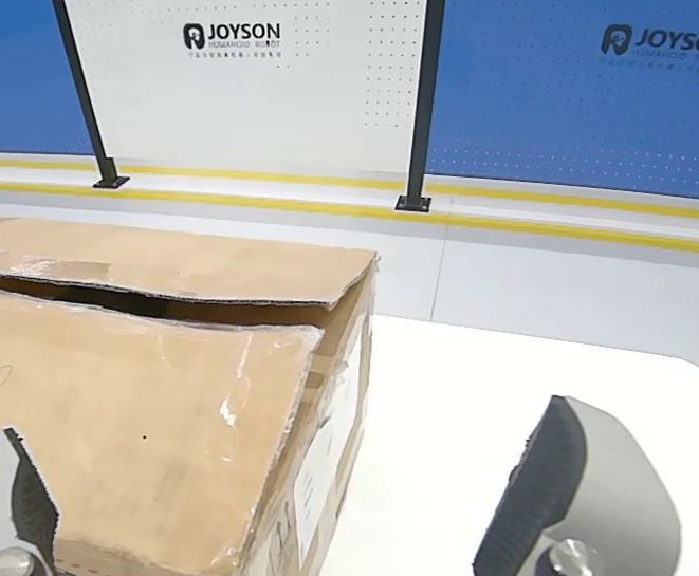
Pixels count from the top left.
The camera's distance to the spot at column 575, row 366 comes out to 0.51 metres.
The spot at column 6, row 105 appears at a camera distance of 2.37 metres.
The spot at column 6, row 105 and the spot at column 227, row 174 sit about 1.08 metres from each other.
The spot at column 42, row 108 sits 2.36 metres from the camera.
Straight-line distance, the spot at column 379, row 136 to the spot at column 575, row 366: 1.88 metres.
